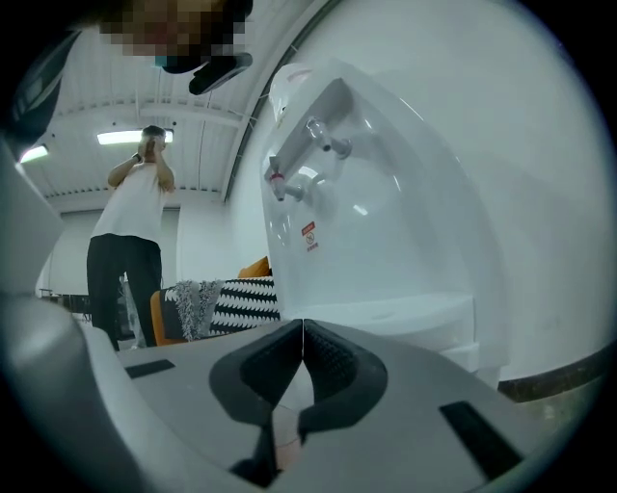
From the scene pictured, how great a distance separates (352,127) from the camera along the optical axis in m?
0.161

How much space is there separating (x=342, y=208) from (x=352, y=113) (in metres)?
0.141

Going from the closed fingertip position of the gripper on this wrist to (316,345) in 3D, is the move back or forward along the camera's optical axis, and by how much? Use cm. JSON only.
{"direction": "back", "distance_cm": 2.0}

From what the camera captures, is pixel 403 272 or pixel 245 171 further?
pixel 245 171

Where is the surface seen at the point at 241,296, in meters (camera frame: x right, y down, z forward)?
(-0.248, 0.187, 0.507)

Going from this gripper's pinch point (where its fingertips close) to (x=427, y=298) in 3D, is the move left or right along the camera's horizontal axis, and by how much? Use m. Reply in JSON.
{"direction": "right", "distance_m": 0.109}

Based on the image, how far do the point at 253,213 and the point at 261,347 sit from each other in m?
1.576

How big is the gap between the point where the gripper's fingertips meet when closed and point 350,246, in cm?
10.2

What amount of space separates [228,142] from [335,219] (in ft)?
9.118

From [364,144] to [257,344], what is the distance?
21.9 cm

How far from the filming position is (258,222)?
52.77 inches

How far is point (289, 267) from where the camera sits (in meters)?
0.262

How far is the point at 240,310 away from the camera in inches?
18.80

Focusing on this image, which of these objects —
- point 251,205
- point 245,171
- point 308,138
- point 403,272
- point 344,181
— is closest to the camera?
point 403,272

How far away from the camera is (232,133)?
5.962 ft

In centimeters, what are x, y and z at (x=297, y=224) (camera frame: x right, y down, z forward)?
(-1.8, -3.9, 25.8)

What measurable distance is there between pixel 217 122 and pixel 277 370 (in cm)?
250.2

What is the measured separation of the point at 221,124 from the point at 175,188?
5.992ft

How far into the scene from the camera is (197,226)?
97.29 inches

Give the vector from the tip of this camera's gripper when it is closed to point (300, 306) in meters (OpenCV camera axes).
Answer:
(-0.005, 0.049, 0.130)

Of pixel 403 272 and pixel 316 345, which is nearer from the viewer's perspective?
pixel 316 345

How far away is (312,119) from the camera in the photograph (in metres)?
0.148

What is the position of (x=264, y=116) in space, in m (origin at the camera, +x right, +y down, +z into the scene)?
(-0.521, -1.597, 1.391)

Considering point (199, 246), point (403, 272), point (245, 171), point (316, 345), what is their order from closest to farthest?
point (316, 345), point (403, 272), point (245, 171), point (199, 246)

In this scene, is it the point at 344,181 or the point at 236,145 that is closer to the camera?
the point at 344,181

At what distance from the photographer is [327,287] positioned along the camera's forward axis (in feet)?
0.656

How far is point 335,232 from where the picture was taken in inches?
7.46
